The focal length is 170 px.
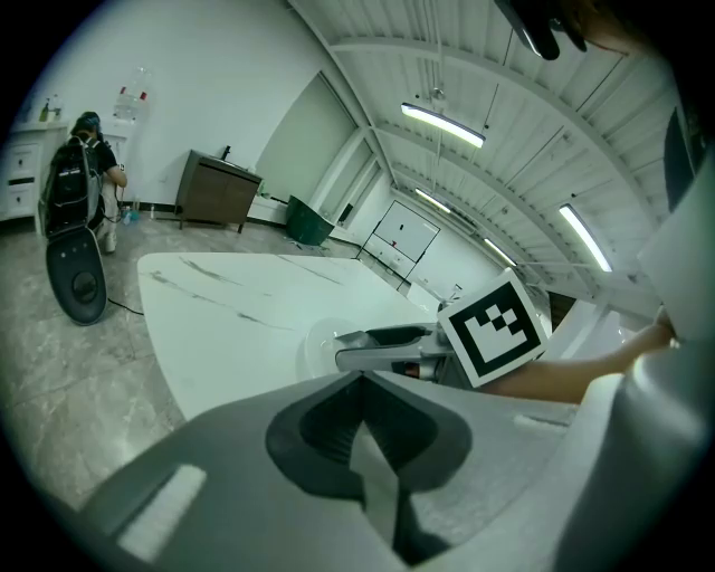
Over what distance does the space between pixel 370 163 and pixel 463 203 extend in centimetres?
259.2

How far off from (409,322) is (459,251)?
15.775 ft

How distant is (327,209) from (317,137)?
1746mm

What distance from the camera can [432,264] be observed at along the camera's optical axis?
15.001 feet

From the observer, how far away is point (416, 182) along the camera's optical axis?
394.6 centimetres

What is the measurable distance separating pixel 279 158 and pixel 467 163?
313.1 centimetres

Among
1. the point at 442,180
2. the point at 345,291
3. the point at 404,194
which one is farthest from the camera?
the point at 404,194

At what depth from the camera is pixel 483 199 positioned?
296.6 cm

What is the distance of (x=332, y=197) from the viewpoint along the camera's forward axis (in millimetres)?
3792

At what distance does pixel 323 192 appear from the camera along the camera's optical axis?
129.88 inches

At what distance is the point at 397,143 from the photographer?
10.106 feet

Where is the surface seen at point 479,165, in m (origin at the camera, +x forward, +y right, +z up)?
(2.133, 2.043, 2.065)

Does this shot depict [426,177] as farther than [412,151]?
Yes

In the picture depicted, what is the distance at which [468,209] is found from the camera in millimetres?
3629

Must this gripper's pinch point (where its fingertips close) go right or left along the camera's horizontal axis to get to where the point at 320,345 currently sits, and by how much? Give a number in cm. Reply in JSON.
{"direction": "left", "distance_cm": 5.8}

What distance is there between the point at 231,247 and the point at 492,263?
578.9 cm

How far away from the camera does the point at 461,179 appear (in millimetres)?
2859

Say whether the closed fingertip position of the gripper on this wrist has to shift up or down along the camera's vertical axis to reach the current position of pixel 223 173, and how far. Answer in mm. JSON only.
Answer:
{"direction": "up", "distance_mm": 1197}

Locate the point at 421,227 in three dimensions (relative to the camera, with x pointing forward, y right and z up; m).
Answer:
(3.320, 1.308, 1.260)

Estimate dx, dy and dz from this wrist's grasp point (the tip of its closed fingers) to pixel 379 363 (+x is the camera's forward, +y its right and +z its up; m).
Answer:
(0.045, 0.011, -0.021)

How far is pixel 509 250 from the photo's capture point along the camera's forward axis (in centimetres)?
355.2

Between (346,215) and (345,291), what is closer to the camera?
(345,291)

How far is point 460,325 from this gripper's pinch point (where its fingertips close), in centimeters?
7.8

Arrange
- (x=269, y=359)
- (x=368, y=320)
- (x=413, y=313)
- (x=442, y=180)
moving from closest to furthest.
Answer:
(x=269, y=359), (x=368, y=320), (x=413, y=313), (x=442, y=180)

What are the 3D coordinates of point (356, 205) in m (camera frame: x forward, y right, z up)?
(4.566, -0.077, 2.368)

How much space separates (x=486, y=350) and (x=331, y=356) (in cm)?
16.5

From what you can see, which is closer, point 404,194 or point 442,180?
point 442,180
